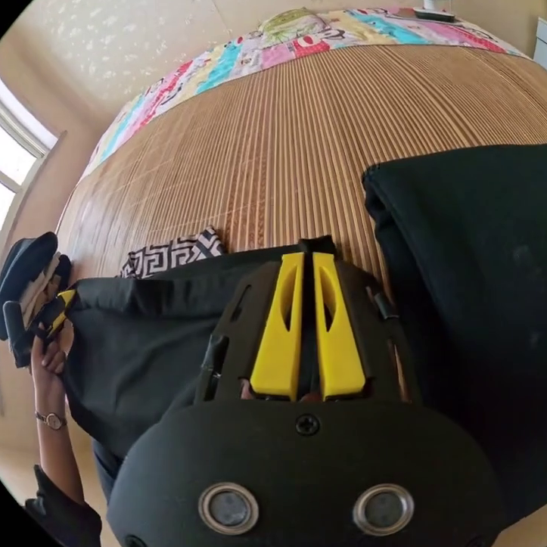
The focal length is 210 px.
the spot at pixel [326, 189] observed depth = 11 in
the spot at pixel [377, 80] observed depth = 13 in
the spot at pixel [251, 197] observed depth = 13 in
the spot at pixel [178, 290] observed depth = 11 in
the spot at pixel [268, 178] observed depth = 13 in
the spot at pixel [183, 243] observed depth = 14 in
